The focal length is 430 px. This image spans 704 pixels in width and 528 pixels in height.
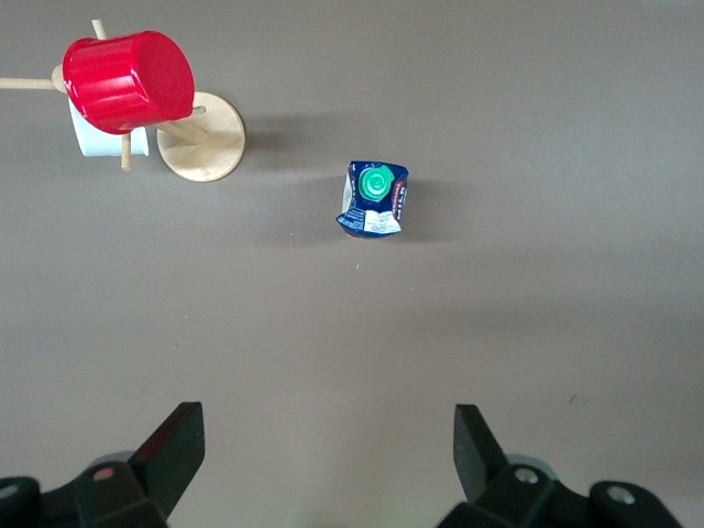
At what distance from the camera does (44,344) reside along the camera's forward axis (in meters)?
0.656

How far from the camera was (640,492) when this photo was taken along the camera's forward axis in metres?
0.095

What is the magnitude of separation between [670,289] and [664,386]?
0.153m

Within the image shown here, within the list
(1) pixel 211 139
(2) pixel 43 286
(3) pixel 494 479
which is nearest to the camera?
(3) pixel 494 479

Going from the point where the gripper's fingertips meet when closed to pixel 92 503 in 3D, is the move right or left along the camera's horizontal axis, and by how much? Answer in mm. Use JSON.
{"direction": "left", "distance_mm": 47}

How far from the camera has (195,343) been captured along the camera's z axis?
0.653m

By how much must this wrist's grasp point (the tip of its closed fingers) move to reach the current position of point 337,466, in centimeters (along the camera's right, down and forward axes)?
(-1.9, 25.5, 51.5)

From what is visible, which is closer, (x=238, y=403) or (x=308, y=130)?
(x=308, y=130)

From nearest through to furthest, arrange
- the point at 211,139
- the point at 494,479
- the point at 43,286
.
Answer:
the point at 494,479 → the point at 211,139 → the point at 43,286

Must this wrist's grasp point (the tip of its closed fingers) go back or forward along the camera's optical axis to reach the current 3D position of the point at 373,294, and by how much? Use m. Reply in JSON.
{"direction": "forward", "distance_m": 0.475}

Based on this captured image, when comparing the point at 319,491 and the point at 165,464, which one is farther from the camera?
the point at 319,491

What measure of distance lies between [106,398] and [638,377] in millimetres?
832

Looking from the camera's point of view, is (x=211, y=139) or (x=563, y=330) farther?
(x=563, y=330)

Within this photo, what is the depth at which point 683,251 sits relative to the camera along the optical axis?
625 mm

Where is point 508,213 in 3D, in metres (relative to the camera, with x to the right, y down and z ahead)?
(0.224, -0.080, 0.621)

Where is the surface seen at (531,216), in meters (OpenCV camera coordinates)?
(0.258, -0.077, 0.621)

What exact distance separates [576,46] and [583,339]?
423 mm

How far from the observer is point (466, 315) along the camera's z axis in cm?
64.2

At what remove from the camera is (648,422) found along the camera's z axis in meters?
0.663

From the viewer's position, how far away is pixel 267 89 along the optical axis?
1.970 feet

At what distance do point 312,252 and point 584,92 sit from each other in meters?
0.448

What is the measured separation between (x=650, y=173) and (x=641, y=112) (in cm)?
8.7

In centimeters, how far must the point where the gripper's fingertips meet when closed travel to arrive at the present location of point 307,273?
47.9

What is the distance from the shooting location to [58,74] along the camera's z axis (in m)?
0.353

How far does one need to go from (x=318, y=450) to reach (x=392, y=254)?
13.10 inches

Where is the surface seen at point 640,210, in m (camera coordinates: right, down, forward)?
(0.417, -0.085, 0.618)

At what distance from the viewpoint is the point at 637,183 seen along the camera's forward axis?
0.613m
